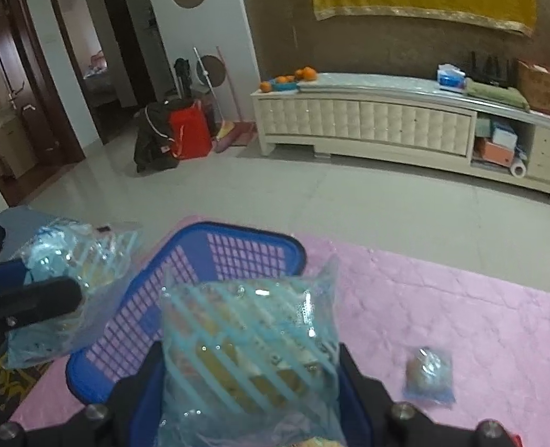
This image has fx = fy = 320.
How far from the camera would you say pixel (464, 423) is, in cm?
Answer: 26.3 centimetres
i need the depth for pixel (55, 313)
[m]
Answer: 0.114 metres
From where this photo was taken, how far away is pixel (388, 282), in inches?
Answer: 17.6 inches
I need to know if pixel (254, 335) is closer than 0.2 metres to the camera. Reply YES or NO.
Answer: YES
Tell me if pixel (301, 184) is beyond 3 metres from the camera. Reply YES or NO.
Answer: NO
